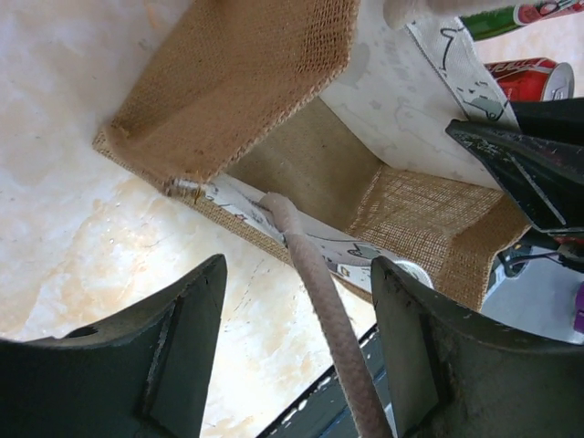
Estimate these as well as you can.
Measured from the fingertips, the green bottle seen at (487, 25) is 25.0 cm away.
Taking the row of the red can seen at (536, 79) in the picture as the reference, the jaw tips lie below it.
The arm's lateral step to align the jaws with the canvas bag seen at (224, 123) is 3.1 cm left.
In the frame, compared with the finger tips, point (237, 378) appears lower.
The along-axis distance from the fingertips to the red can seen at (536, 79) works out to 17.9 cm.
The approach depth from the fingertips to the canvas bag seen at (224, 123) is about 4.1 cm.
